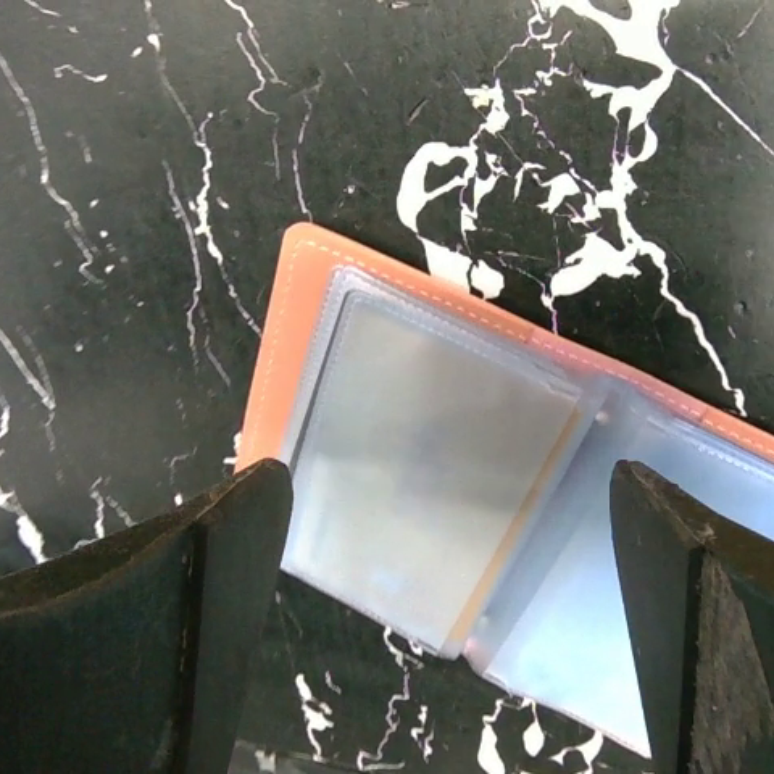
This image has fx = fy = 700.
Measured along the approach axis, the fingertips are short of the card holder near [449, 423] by 2.0 centimeters.
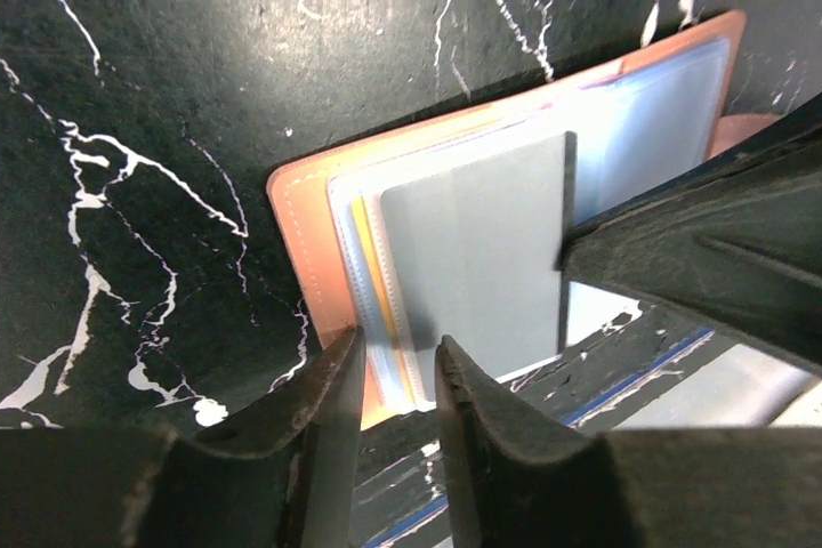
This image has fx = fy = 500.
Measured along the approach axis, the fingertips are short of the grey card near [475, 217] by 2.0 centimeters.
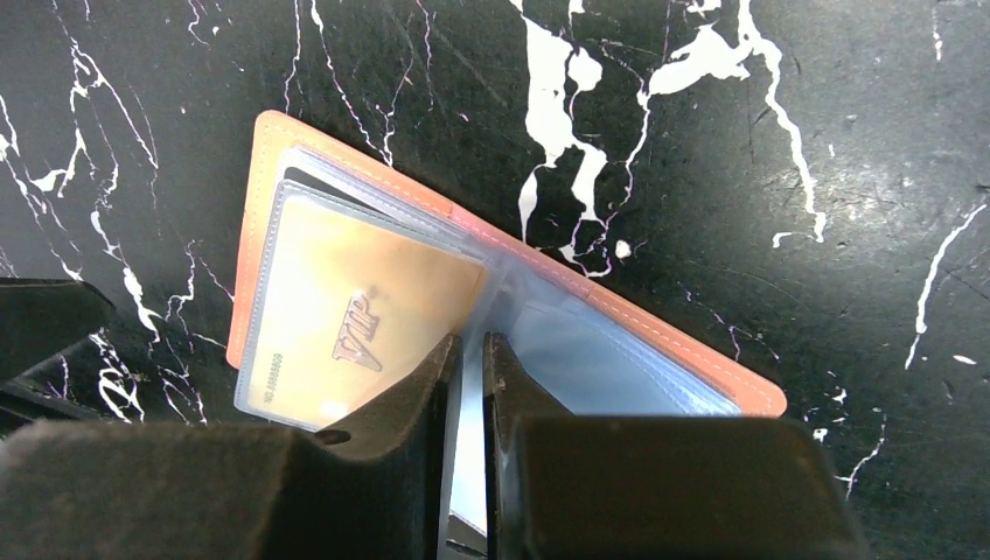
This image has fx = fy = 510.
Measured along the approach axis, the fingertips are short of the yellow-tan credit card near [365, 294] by 1.5 centimeters.
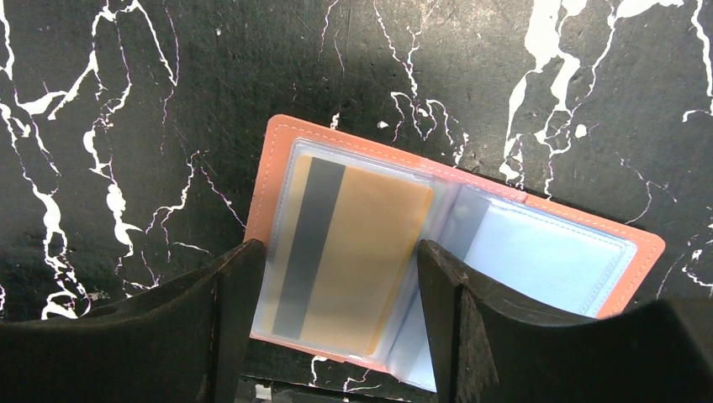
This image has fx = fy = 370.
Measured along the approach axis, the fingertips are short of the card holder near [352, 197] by 1.4 centimeters.
